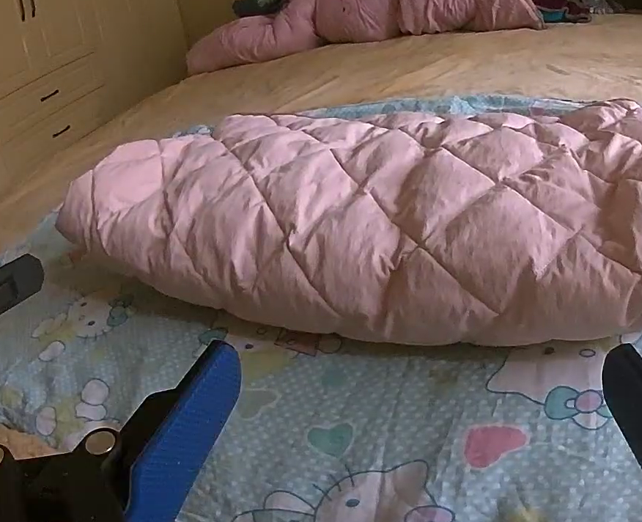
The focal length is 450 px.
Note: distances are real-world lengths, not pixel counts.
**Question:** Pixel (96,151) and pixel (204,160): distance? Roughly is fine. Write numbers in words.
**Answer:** thirty-four inches

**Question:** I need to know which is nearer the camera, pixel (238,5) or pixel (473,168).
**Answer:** pixel (473,168)

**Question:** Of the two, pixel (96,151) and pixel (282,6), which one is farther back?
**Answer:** pixel (282,6)

